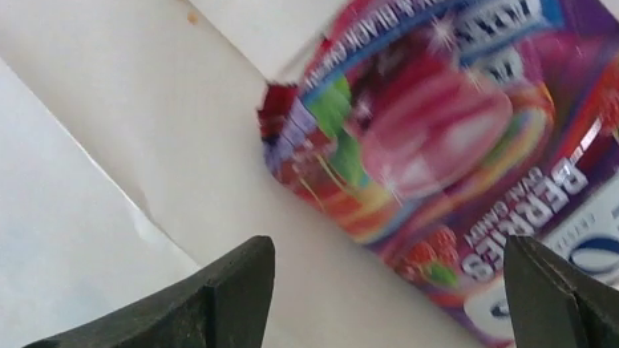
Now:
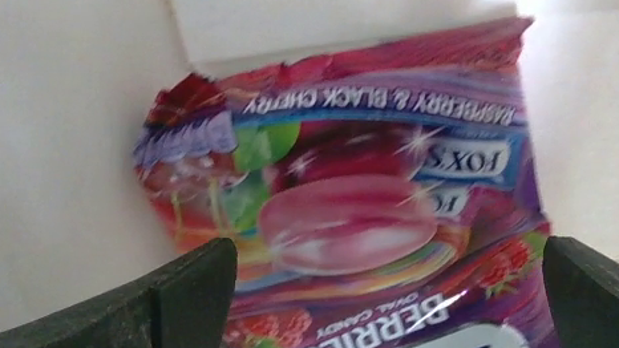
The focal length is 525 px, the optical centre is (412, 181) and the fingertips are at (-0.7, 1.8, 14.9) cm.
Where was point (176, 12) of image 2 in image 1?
[239, 49]
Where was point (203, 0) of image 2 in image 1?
[248, 27]
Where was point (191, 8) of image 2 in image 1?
[245, 39]
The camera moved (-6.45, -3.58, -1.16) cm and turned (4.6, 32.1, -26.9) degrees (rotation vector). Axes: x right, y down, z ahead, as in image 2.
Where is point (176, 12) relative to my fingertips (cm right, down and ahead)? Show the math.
Same point in image 1: (239, 49)
Lens distortion: small
Corrected for the turn = (239, 49) rotated by (-4.6, -32.1, 26.9) degrees = (-69, -123)
Parallax in x = -69 - 176 = -245 px
Pixels from centre = -69 - 412 = -481 px
Depth = (focal length * move right - pixels from centre * move ahead) / parallax = (525 * (-6.45) - (-481) * (-1.16)) / (-245) = (-3386.25 - 557.96) / (-245) = -3944.21 / (-245) = 16.1 cm
Right of the camera = (x - centre x) * depth / focal length = (176 - 412) * 16.1 / 525 = -7.2 cm
Down from the camera = (y - centre y) * depth / focal length = (12 - 181) * 16.1 / 525 = -5.2 cm
From the fingertips = (right, down, depth) - fingertips = (-7.2, -5.2, 16.1) - (-0.7, 1.8, 14.9) = (-6.5, -7.0, 1.2) cm
If I closed now, would that point be between the fingertips? no
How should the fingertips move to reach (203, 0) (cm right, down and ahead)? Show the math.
Same point in image 1: (248, 27)
Lens distortion: small
Corrected for the turn = (248, 27) rotated by (-4.6, -32.1, 26.9) degrees = (-37, -137)
Parallax in x = -37 - 203 = -240 px
Pixels from centre = -37 - 412 = -449 px
Depth = (focal length * move right - pixels from centre * move ahead) / parallax = (525 * (-6.45) - (-449) * (-1.16)) / (-240) = (-3386.25 - 520.84) / (-240) = -3907.09 / (-240) = 16.3 cm
Right of the camera = (x - centre x) * depth / focal length = (203 - 412) * 16.3 / 525 = -6.5 cm
Down from the camera = (y - centre y) * depth / focal length = (0 - 181) * 16.3 / 525 = -5.6 cm
From the fingertips = (right, down, depth) - fingertips = (-6.5, -5.6, 16.3) - (-0.7, 1.8, 14.9) = (-5.8, -7.4, 1.4) cm
If I closed now, would that point be between the fingertips? no
